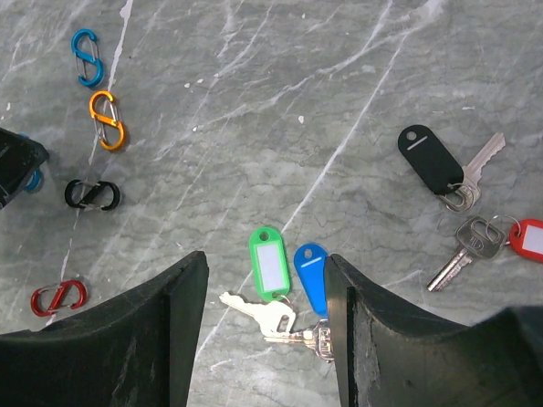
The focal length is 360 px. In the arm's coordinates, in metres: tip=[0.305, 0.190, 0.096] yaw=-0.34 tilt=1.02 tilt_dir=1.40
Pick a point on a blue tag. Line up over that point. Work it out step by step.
Blue tag: at (309, 257)
Going straight down, the gripper lands at: (309, 257)
Error right in the picture ~ 0.000 m
Error up in the picture ~ 0.000 m
Picture right, in the arm's axes = (cos(yaw), sin(yaw)) = (cos(-0.34), sin(-0.34)) = (0.943, -0.333)
Picture up, in the arm's axes = (-sin(yaw), cos(yaw)) = (0.333, 0.943)
Move = error right * picture right + error up * picture up = 0.000 * (0.943, -0.333) + 0.000 * (0.333, 0.943) = (0.000, 0.000) m
Target = tip + move = (0.305, 0.190) + (0.000, 0.000) = (0.305, 0.190) m
Length of the move = sqrt(0.000**2 + 0.000**2) = 0.000 m
Lined up to begin with (within 0.02 m)? 0.000 < 0.02, so yes
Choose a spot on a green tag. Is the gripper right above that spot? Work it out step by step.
Green tag: at (266, 245)
Going straight down, the gripper lands at: (309, 257)
Error right in the picture ~ -0.028 m
Error up in the picture ~ 0.008 m
Picture right, in the arm's axes = (cos(yaw), sin(yaw)) = (cos(-0.34), sin(-0.34)) = (0.943, -0.333)
Picture up, in the arm's axes = (-sin(yaw), cos(yaw)) = (0.333, 0.943)
Move = error right * picture right + error up * picture up = -0.028 * (0.943, -0.333) + 0.008 * (0.333, 0.943) = (-0.024, 0.017) m
Target = tip + move = (0.305, 0.190) + (-0.024, 0.017) = (0.281, 0.207) m
Length of the move = sqrt((-0.024)**2 + 0.017**2) = 0.029 m
Lined up (within 0.02 m)? 0.029 >= 0.02, so no
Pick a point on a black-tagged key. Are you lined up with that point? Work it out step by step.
Black-tagged key: at (422, 150)
Going straight down, the gripper lands at: (309, 257)
Error right in the picture ~ 0.071 m
Error up in the picture ~ 0.066 m
Picture right, in the arm's axes = (cos(yaw), sin(yaw)) = (cos(-0.34), sin(-0.34)) = (0.943, -0.333)
Picture up, in the arm's axes = (-sin(yaw), cos(yaw)) = (0.333, 0.943)
Move = error right * picture right + error up * picture up = 0.071 * (0.943, -0.333) + 0.066 * (0.333, 0.943) = (0.089, 0.039) m
Target = tip + move = (0.305, 0.190) + (0.089, 0.039) = (0.394, 0.229) m
Length of the move = sqrt(0.089**2 + 0.039**2) = 0.097 m
Lined up (within 0.02 m)? 0.097 >= 0.02, so no
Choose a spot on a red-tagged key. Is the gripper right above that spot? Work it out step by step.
Red-tagged key: at (538, 242)
Going straight down, the gripper lands at: (309, 257)
Error right in the picture ~ 0.130 m
Error up in the picture ~ 0.009 m
Picture right, in the arm's axes = (cos(yaw), sin(yaw)) = (cos(-0.34), sin(-0.34)) = (0.943, -0.333)
Picture up, in the arm's axes = (-sin(yaw), cos(yaw)) = (0.333, 0.943)
Move = error right * picture right + error up * picture up = 0.130 * (0.943, -0.333) + 0.009 * (0.333, 0.943) = (0.126, -0.035) m
Target = tip + move = (0.305, 0.190) + (0.126, -0.035) = (0.431, 0.155) m
Length of the move = sqrt(0.126**2 + (-0.035)**2) = 0.131 m
Lined up (within 0.02 m)? 0.131 >= 0.02, so no
